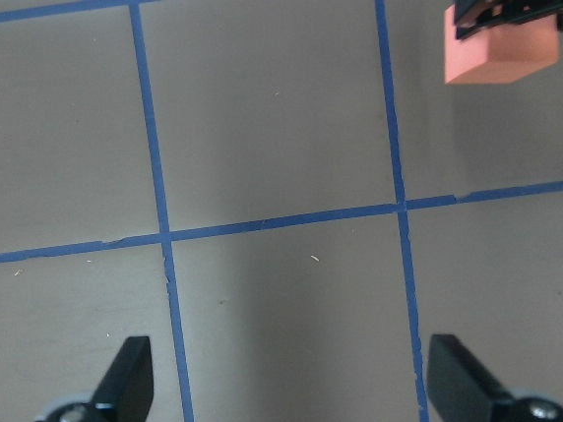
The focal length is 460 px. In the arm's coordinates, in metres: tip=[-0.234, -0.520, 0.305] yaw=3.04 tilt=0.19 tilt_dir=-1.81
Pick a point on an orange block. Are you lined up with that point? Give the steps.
Orange block: pixel (500, 54)
Where the gripper would land: (266, 267)
Error right in the image ≈ 0.158 m
Error up in the image ≈ 0.157 m
Image right, in the arm's axes = (cos(yaw), sin(yaw)) = (cos(3.04), sin(3.04)) = (-0.995, 0.101)
Image up, in the arm's axes = (-sin(yaw), cos(yaw)) = (-0.101, -0.995)
Move = error right × image right + error up × image up = 0.158 × (-0.995, 0.101) + 0.157 × (-0.101, -0.995) = (-0.173, -0.140) m
New position = tip + move = (-0.234, -0.520) + (-0.173, -0.140) = (-0.407, -0.660) m
Distance to move = √((-0.173)² + (-0.140)²) = 0.223 m
Lined up (within 0.02 m)? 0.223 ≥ 0.02, so no
